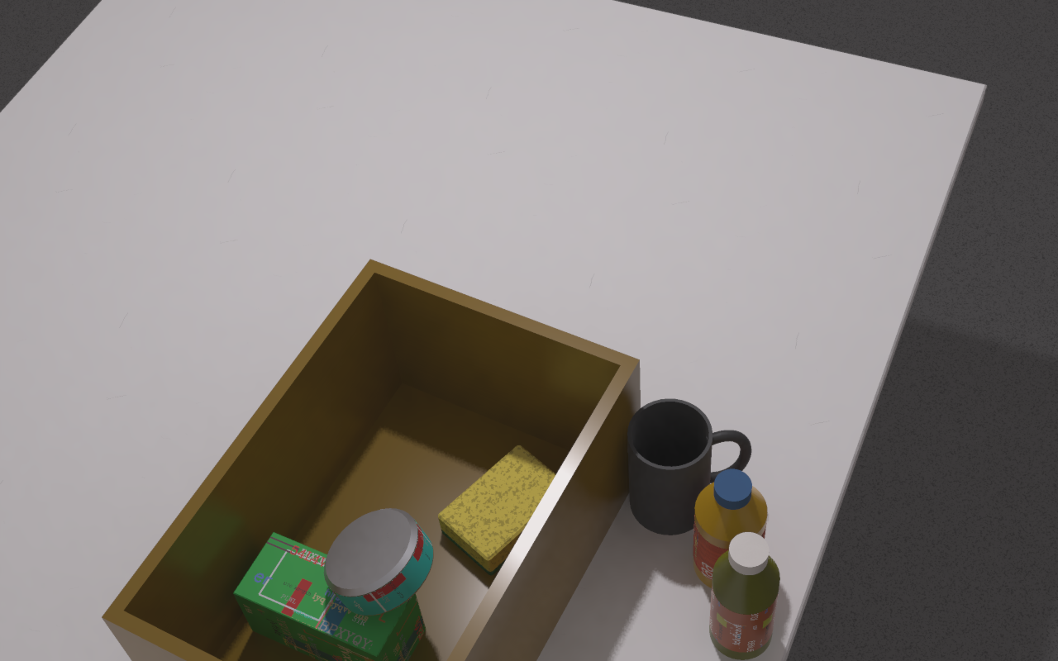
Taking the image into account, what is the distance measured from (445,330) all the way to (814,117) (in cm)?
53.7

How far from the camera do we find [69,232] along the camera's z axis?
1.525 metres

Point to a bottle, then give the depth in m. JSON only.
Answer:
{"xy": [725, 518], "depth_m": 1.137}

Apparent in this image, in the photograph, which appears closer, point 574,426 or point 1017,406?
point 574,426

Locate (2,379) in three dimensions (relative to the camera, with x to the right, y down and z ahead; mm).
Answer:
(-521, 49, 1410)

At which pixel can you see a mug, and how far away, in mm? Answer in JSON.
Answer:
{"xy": [672, 445], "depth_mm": 1259}

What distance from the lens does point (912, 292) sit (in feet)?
4.578

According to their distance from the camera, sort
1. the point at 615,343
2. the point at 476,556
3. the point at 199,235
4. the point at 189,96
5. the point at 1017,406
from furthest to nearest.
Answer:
1. the point at 1017,406
2. the point at 189,96
3. the point at 199,235
4. the point at 615,343
5. the point at 476,556

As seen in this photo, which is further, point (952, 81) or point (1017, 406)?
point (1017, 406)

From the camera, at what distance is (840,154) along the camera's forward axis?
1512 mm

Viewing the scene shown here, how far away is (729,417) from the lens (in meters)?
1.321

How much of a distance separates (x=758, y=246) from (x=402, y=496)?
0.447 m

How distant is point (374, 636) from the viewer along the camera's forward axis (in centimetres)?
113.2

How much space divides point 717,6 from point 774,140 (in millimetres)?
1164

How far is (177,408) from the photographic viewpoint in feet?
4.505

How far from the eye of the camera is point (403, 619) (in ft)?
3.774

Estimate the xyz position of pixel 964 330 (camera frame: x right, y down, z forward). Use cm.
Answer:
(65.4, -0.1, 214.0)

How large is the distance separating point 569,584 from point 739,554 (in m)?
0.181

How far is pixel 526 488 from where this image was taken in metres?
1.252
